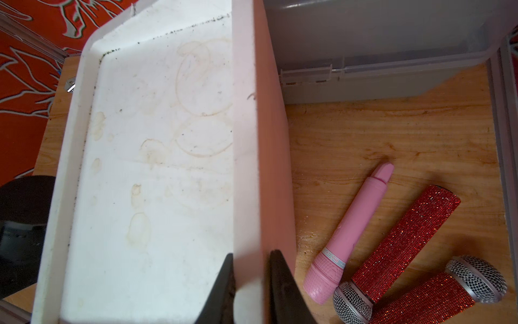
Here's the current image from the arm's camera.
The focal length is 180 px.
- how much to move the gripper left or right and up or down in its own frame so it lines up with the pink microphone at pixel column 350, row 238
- 14.7 cm right and 14.3 cm down
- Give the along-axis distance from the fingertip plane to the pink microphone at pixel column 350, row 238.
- 14.1 cm
